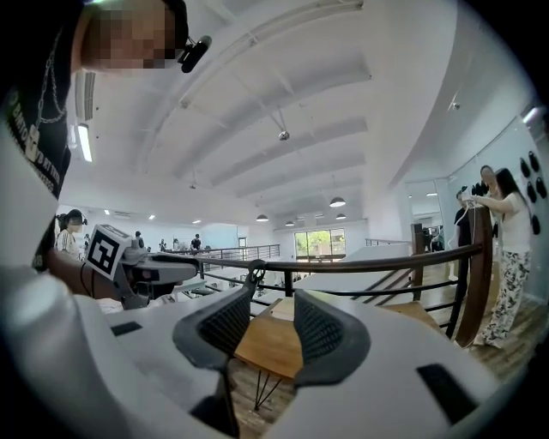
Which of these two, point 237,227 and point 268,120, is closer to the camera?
point 268,120

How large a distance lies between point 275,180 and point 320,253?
4.125m

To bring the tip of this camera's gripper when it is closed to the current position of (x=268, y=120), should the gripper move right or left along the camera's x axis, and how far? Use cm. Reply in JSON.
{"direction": "left", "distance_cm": 10.9}

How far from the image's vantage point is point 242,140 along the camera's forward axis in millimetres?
2904

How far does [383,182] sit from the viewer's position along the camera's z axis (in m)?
2.516

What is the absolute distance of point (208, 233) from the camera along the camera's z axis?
5.701 m

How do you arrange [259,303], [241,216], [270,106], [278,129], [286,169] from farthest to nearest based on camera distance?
[241,216] → [286,169] → [278,129] → [270,106] → [259,303]

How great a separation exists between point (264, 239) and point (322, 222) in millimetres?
2994

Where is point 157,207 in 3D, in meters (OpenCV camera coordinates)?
(-4.792, -0.727, 4.238)

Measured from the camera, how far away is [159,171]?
3269mm

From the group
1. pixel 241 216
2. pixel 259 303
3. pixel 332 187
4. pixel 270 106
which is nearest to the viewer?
pixel 259 303

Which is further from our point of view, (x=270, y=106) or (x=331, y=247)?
(x=331, y=247)

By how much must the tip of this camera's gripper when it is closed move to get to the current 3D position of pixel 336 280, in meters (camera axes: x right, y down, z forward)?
(1.079, 0.912, 1.899)

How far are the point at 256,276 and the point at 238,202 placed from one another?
556.4 centimetres

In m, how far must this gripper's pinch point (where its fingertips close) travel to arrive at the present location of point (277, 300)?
0.969

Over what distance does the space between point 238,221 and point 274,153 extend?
11.409 ft

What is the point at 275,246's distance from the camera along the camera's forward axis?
6.541m

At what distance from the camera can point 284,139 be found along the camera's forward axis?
193.7 cm

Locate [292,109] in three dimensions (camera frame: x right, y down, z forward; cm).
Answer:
(37.7, -233.6, 210.0)

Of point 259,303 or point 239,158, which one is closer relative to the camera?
point 259,303

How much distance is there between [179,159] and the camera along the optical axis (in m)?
3.062

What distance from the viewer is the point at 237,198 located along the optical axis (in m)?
6.026

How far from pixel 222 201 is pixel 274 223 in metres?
2.759

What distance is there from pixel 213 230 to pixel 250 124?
16.004 feet

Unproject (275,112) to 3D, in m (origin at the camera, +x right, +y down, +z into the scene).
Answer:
(0.030, -2.239, 2.118)

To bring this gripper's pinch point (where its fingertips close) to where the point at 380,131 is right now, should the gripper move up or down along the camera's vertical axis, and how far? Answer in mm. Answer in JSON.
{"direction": "up", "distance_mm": 1830}

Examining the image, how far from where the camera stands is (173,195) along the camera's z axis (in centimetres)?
447.3
